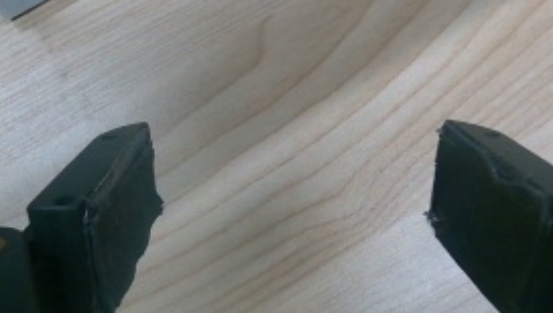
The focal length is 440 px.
### How far away does pixel (76, 86) sit from the point where this was shot?
152 millimeters.

### i need the depth for pixel (452, 116)
159 millimeters.

### Would you say pixel (265, 104) sits under 400 millimeters away from the camera? Yes or no?
Yes.

### Which is the closer of the two, pixel (220, 216) or pixel (509, 261)?
Pixel (509, 261).

